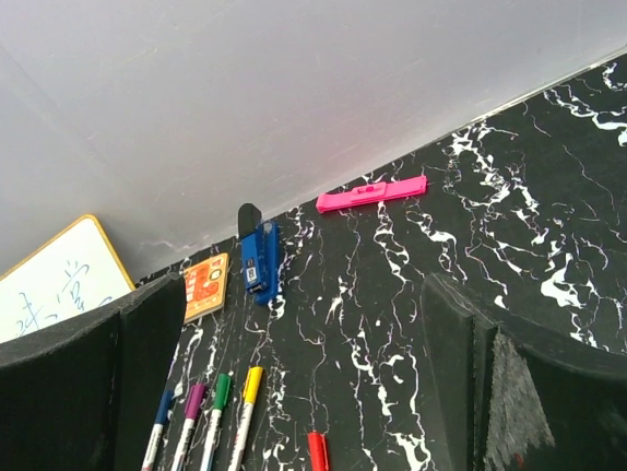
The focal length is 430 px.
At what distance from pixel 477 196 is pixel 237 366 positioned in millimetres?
343

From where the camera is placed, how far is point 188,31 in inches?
20.61

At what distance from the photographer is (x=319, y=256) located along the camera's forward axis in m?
0.563

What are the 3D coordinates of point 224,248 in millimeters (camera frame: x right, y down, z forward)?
(-142, 21, 694)

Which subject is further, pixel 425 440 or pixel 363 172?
pixel 363 172

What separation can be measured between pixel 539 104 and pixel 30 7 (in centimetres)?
62.7

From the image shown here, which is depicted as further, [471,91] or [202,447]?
[471,91]

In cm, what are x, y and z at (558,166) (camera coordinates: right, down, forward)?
(26.7, -7.5, 45.7)

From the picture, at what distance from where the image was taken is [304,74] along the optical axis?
1.839 ft

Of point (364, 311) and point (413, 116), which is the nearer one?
point (364, 311)

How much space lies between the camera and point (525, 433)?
0.075 meters

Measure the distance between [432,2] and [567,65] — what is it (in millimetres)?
206

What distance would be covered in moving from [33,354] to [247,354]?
45.3 cm

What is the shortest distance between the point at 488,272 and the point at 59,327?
1.299 ft

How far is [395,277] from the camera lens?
1.554 feet

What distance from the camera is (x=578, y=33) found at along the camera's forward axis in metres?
0.528

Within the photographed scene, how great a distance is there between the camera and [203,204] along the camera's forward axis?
2.278ft

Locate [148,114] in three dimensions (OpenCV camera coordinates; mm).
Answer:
(-228, -167, 595)

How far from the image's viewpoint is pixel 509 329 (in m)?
0.090

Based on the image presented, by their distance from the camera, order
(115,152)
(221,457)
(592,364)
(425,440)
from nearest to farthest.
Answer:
(592,364) → (425,440) → (221,457) → (115,152)

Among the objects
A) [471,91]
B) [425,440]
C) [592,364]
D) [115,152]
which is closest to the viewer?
[592,364]

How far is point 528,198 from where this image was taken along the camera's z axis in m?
0.450

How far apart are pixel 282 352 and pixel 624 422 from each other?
1.488 ft
